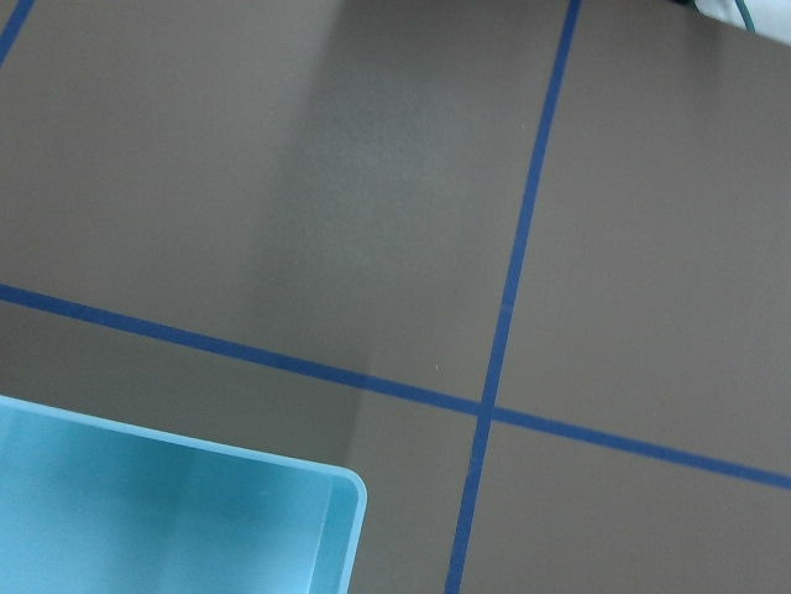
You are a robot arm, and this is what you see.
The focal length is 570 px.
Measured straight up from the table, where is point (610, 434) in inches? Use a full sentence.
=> Measured up from the table, point (610, 434) is at 0.0 in.
